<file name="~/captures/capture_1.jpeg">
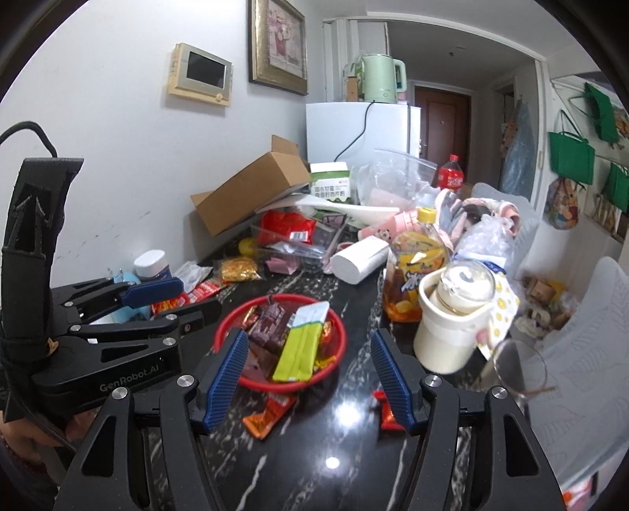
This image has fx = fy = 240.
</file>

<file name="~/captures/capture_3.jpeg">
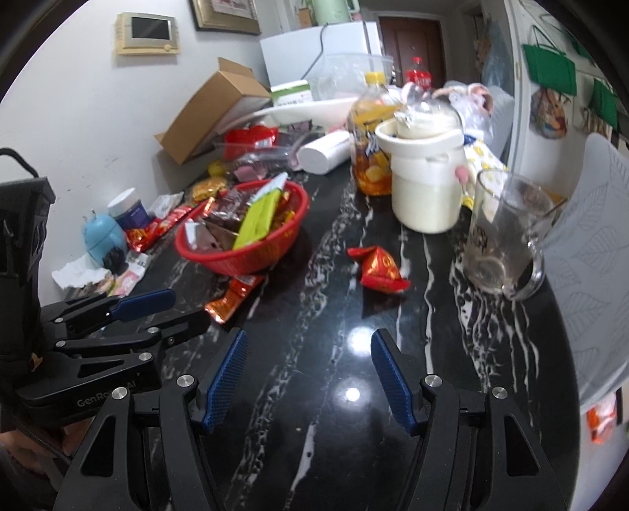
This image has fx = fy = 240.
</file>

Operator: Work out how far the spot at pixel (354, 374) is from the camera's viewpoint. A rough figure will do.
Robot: 18cm
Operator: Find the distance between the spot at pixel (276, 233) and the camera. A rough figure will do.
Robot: 24cm
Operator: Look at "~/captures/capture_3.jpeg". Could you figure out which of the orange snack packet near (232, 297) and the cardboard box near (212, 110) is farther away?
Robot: the cardboard box
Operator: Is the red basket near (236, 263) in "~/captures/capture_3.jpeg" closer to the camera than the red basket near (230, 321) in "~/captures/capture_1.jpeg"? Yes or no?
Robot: yes
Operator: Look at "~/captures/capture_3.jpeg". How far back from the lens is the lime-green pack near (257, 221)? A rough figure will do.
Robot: 26cm
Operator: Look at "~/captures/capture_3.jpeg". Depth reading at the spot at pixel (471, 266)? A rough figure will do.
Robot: 22cm
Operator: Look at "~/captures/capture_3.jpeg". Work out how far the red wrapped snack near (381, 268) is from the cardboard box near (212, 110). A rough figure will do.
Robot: 46cm
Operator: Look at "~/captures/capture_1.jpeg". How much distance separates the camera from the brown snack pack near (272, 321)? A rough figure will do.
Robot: 33cm
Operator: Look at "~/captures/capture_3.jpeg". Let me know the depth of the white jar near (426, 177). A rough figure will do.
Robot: 22cm
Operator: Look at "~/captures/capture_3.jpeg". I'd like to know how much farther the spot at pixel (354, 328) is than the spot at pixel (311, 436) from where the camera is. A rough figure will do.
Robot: 6cm
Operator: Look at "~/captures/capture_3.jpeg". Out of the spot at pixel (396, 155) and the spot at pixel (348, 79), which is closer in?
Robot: the spot at pixel (396, 155)
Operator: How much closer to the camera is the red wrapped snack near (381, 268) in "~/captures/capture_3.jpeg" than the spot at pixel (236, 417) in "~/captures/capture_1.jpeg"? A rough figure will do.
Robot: 5cm
